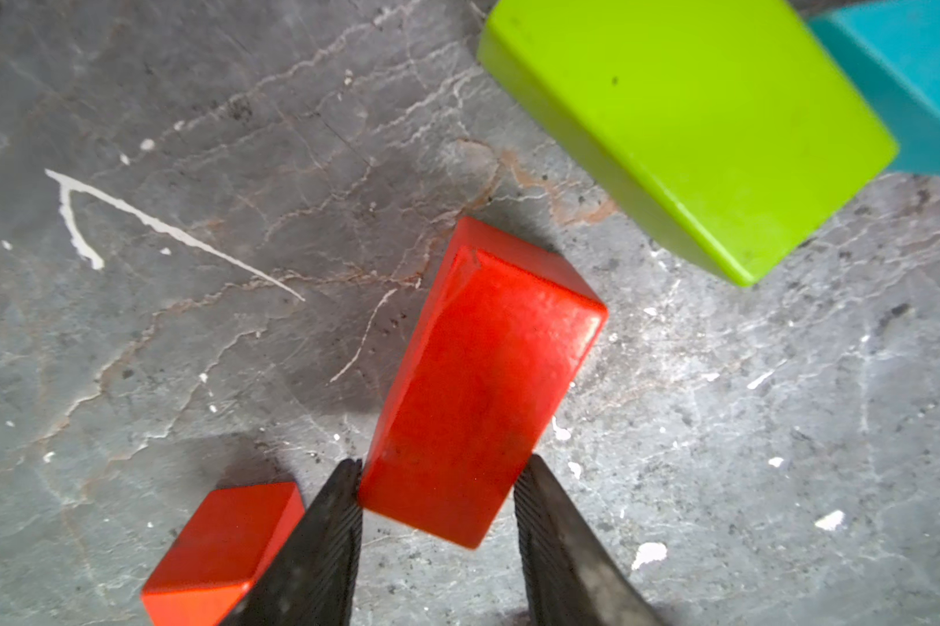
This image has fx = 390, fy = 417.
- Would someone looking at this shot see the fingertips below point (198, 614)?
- No.
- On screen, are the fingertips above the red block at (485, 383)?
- No.
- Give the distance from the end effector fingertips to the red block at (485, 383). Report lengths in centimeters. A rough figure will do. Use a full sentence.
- The gap between the jaw tips and the red block at (485, 383) is about 4 centimeters.
